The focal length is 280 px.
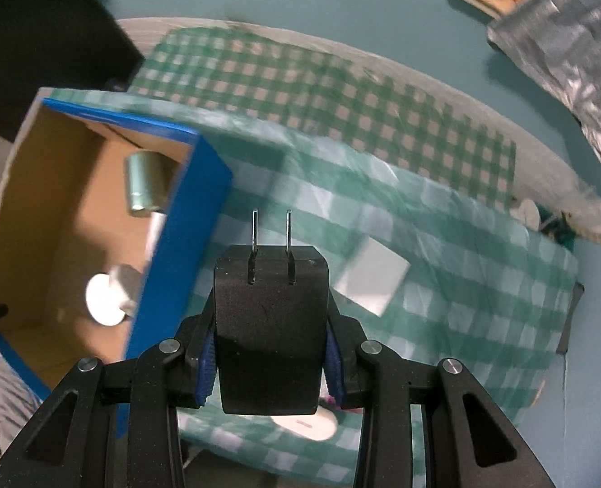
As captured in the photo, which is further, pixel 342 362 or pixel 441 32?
pixel 441 32

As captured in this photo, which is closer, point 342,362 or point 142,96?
point 342,362

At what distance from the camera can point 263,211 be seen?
28.0 centimetres

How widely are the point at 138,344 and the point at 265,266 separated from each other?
0.162 meters

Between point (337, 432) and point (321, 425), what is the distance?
0.154 ft

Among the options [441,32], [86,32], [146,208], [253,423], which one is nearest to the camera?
[146,208]

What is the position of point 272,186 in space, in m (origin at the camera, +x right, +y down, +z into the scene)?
(-0.029, -0.059, 0.281)

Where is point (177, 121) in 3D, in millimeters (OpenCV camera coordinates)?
(-143, -144, 282)

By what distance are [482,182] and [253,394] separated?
2.501ft

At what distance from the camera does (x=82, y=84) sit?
0.638m

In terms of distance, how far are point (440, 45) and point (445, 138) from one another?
246 millimetres

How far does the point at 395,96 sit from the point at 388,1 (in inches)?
10.26

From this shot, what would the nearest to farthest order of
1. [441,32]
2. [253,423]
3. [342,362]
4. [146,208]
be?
1. [342,362]
2. [146,208]
3. [253,423]
4. [441,32]

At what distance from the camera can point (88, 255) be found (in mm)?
276

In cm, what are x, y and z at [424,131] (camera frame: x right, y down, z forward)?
(32.7, -28.2, 62.8)

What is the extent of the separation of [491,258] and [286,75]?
63.5 centimetres

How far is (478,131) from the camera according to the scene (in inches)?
24.09

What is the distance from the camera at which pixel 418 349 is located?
0.891 feet

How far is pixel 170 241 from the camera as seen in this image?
187mm

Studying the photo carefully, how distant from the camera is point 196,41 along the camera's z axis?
631mm

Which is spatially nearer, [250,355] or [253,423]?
[250,355]

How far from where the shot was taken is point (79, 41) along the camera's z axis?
20.13 inches

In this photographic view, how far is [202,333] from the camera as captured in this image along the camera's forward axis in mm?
81
